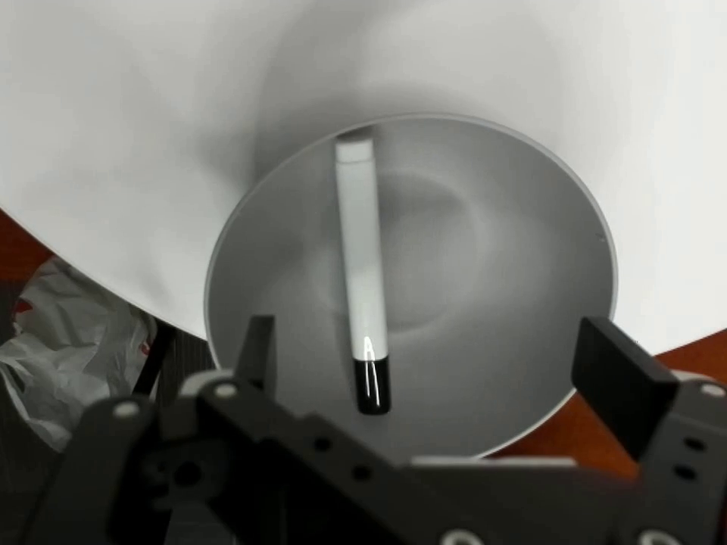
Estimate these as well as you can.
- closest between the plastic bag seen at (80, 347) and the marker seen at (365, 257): marker
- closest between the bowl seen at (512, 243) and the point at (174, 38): point at (174, 38)
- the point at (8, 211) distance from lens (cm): 26.0
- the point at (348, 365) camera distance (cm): 30.1
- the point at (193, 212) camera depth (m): 0.273
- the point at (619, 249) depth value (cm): 31.2
